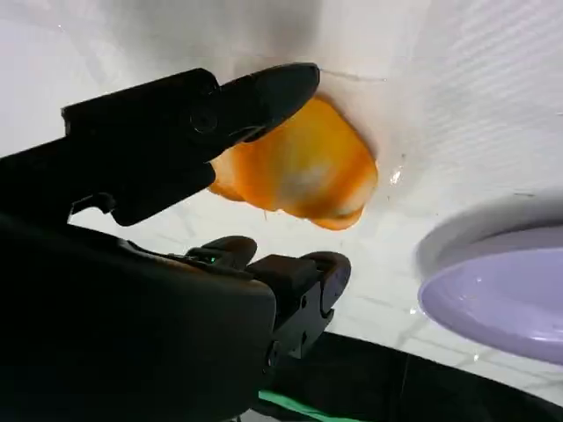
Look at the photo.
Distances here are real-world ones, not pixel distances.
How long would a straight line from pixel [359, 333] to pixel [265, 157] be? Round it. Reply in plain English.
The Euclidean distance from pixel [359, 333] to pixel [265, 157] measures 39 cm.

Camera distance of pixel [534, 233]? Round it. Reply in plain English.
Pixel [534, 233] lies at roughly 17 cm from the camera.

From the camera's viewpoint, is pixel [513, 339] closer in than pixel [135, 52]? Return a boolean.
False

